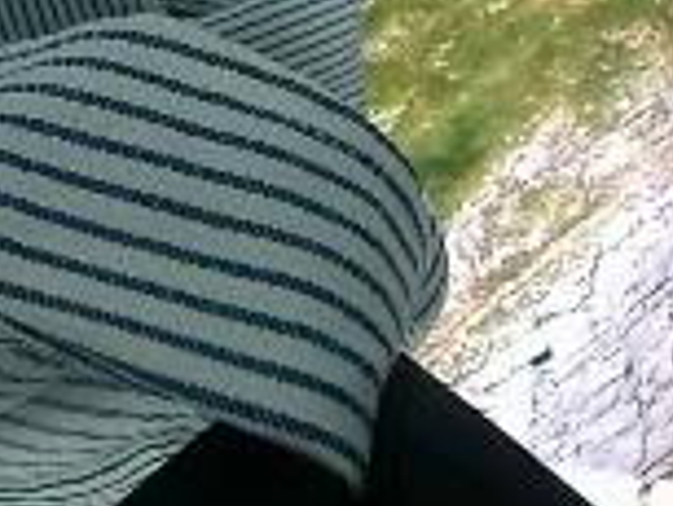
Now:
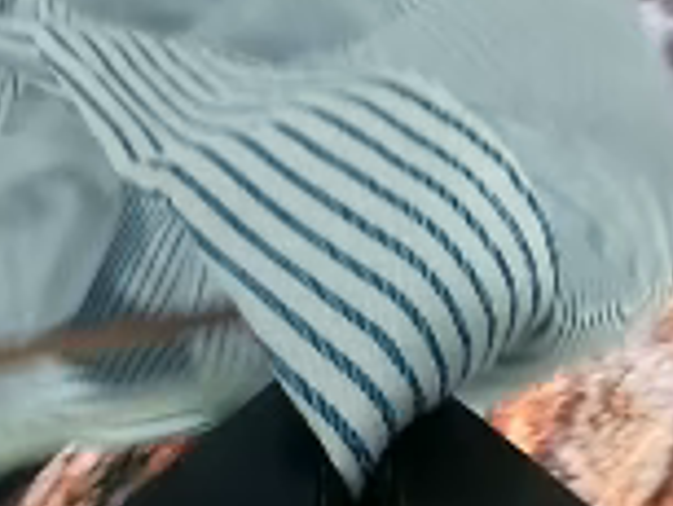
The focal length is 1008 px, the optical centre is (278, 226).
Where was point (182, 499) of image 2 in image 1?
on the gripper
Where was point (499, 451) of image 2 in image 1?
on the gripper
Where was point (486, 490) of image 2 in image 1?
on the gripper
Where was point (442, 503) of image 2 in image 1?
on the gripper
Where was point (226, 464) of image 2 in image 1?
on the gripper
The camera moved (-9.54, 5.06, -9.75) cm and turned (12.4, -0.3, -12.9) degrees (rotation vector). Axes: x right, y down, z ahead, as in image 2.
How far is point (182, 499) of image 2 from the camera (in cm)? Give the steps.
In image 1: it moves with the camera, so can't triangulate
Depth ≈ 10.9 cm
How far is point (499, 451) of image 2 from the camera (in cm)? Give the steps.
In image 1: it moves with the camera, so can't triangulate
Depth ≈ 12.3 cm
